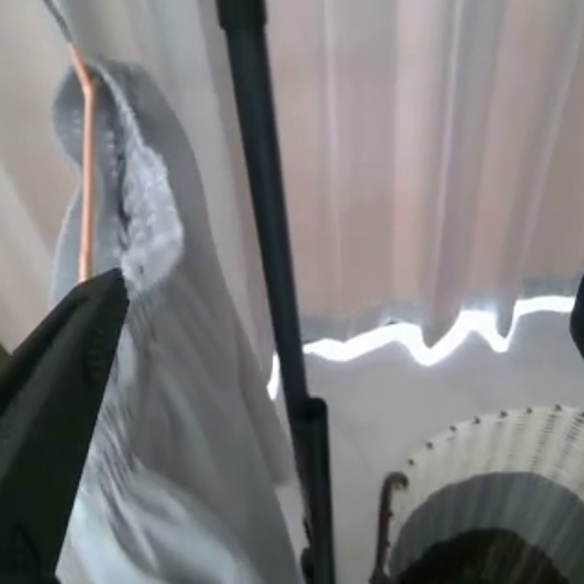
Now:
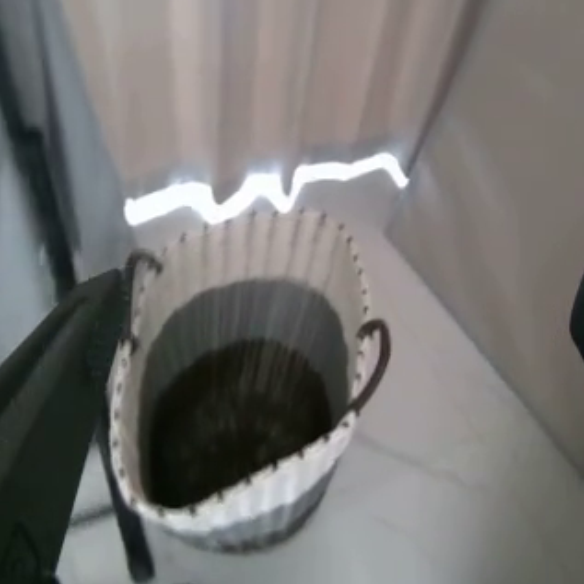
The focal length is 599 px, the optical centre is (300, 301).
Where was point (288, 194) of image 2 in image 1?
[505, 333]
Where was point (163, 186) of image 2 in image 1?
[373, 326]
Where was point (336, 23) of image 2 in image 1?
[567, 161]
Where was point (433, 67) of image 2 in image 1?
out of view
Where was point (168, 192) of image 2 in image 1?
[378, 332]
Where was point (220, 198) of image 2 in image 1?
[431, 340]
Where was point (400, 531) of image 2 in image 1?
out of view
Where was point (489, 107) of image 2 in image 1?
out of view
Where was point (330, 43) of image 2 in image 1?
[559, 180]
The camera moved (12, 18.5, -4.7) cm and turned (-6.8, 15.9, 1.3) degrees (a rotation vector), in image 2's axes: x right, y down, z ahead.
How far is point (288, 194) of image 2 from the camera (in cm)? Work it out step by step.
In image 1: (505, 333)
Lens distortion: small
Corrected for the turn = (505, 333) rotated by (6.8, -15.9, -1.3) degrees = (331, 259)
Disparity in y = 259 - 194 = 65 px
Pixels from centre = 259 - 301 = -42 px
Depth = (focal length * move down - pixels from centre * move ahead) / disparity = (599 * 18.5 - (-42) * (-4.7)) / 65 = (11081.5 - 197.4) / 65 = 10884.1 / 65 = 167.4 cm
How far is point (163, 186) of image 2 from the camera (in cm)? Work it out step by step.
In image 1: (373, 326)
Lens distortion: small
Corrected for the turn = (373, 326) rotated by (6.8, -15.9, -1.3) degrees = (205, 255)
Disparity in y = 255 - 186 = 69 px
Pixels from centre = 255 - 301 = -46 px
Depth = (focal length * move down - pixels from centre * move ahead) / disparity = (599 * 18.5 - (-46) * (-4.7)) / 69 = (11081.5 - 216.2) / 69 = 10865.3 / 69 = 157.5 cm
